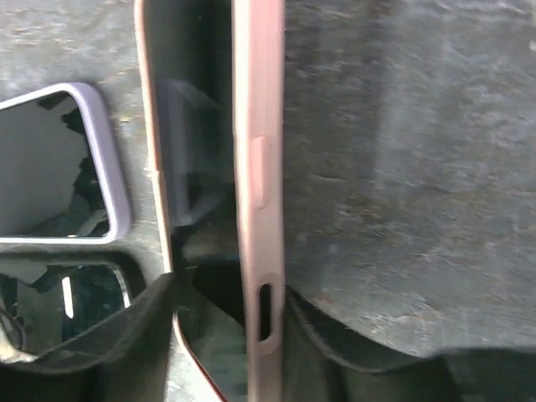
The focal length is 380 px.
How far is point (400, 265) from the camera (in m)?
0.127
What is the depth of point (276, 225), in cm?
11.0
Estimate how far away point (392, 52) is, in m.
0.107
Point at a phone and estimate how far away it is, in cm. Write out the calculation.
Pixel: (28, 165)
Endpoints: (8, 100), (52, 243)
Size in the image = √((52 - 8)² + (243 - 100)²) = 150 px
True size ≈ 7.6 cm
Distance from the camera = focal length × true size / size in the image = 380 × 7.6 / 150 = 19.3 cm
